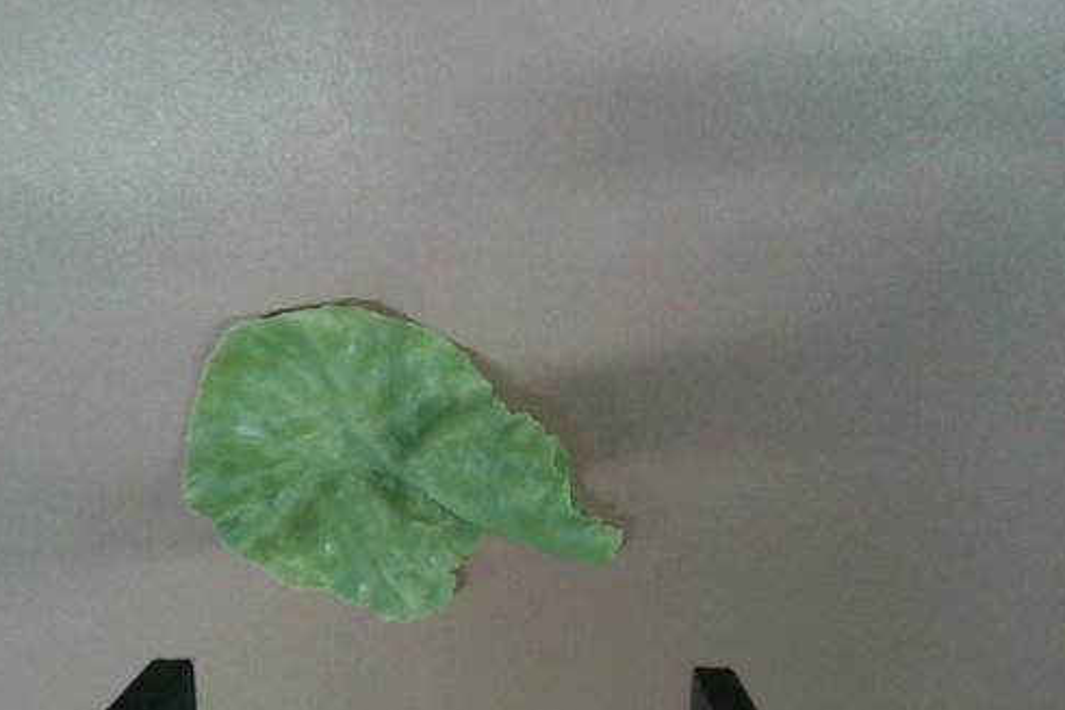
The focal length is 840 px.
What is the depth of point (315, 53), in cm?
24.6
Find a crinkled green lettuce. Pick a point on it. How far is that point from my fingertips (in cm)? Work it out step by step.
Where the fingertips would meet: pixel (444, 707), depth ≈ 16.4 cm
Crinkled green lettuce: pixel (356, 454), depth ≈ 28.0 cm
Forward = object depth - fingertip depth = 28.0 - 16.4 = 11.6 cm
Right of the fingertips ≈ -3.6 cm
Down from the fingertips ≈ -4.0 cm
Straight-line distance = √(forward² + right² + down²) = √(11.6² + (-3.6)² + (-4.0)²) = 12.8 cm
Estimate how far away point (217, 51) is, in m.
0.245
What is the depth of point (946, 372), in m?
0.280
